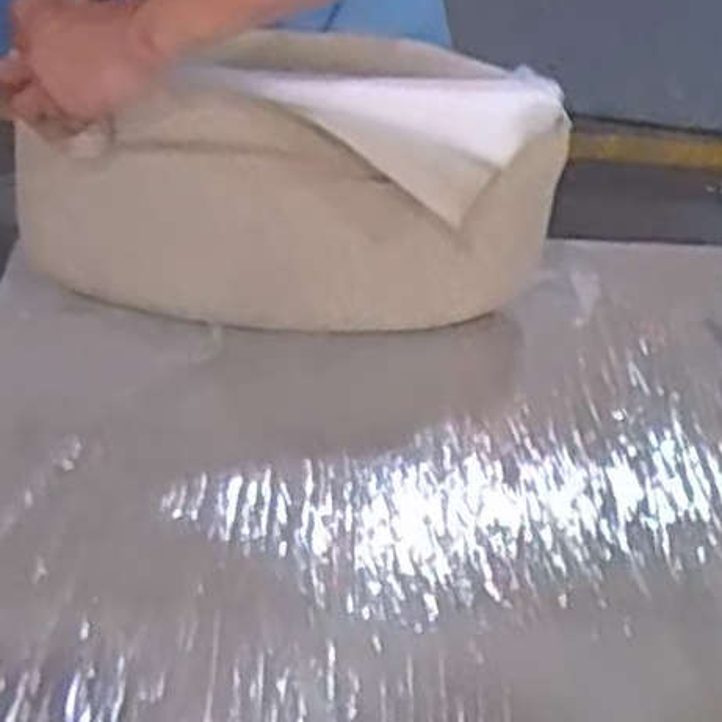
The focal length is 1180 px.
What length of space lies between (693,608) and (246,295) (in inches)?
17.75

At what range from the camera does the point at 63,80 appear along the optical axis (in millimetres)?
904

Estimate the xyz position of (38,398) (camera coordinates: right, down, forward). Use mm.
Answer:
(-259, 30, 946)

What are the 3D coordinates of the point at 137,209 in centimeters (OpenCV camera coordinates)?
(-18.9, -12.8, 98.9)

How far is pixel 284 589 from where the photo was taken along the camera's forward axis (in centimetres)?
81.8

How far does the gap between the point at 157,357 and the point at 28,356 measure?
0.106 metres

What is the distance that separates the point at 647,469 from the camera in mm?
978

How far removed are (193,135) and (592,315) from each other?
0.404 meters

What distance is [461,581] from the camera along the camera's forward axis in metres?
0.915

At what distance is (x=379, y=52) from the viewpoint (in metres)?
0.997

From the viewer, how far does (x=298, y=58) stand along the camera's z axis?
99.6cm

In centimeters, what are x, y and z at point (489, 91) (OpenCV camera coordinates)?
(10.5, -22.2, 96.2)

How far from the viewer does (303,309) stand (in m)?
1.043

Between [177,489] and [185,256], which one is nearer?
[177,489]

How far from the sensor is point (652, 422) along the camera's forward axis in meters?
1.002

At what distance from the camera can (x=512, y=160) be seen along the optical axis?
0.950 metres

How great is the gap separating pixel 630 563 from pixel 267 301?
1.242ft

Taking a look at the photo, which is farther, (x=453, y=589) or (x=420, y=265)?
(x=420, y=265)

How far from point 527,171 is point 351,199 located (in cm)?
14.6

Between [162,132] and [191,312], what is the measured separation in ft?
0.586
